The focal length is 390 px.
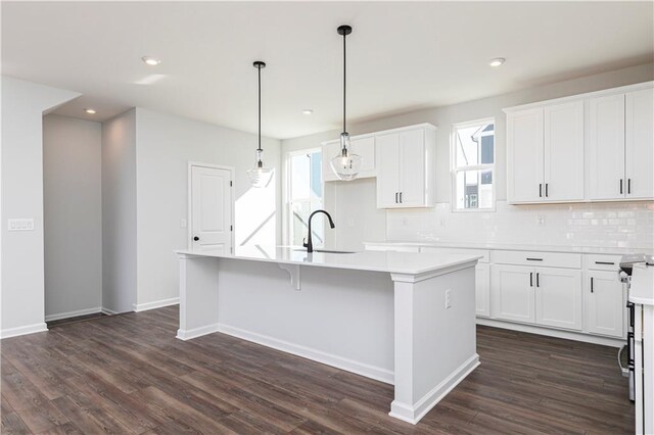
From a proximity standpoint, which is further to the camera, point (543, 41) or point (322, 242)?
point (322, 242)

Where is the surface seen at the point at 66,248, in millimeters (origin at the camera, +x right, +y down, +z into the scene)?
(-3674, 440, 5445)

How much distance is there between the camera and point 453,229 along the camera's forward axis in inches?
197

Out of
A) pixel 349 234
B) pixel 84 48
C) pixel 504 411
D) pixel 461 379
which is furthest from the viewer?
pixel 349 234

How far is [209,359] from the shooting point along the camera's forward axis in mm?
3246

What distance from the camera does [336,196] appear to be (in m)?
6.30

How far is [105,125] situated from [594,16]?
598 centimetres

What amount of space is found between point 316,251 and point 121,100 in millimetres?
3293

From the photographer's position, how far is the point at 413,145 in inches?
198

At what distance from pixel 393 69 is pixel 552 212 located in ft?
7.69

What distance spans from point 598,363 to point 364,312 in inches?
78.8

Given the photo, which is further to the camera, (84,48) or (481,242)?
(481,242)

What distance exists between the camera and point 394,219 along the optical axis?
558 centimetres

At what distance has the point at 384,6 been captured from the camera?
2.71 metres

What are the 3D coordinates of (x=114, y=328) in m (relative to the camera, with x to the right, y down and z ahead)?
(-2.34, 1.23, 4.26)

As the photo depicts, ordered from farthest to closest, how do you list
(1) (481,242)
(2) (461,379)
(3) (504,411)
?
1. (1) (481,242)
2. (2) (461,379)
3. (3) (504,411)

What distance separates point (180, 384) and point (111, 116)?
431 centimetres

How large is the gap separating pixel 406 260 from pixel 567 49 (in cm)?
245

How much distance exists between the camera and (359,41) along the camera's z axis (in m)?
3.24

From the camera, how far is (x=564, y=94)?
13.7 feet

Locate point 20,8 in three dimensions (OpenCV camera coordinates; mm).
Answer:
(-2148, -1467, 2705)

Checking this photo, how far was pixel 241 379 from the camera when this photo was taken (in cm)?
285

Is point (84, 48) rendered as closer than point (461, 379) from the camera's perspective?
No
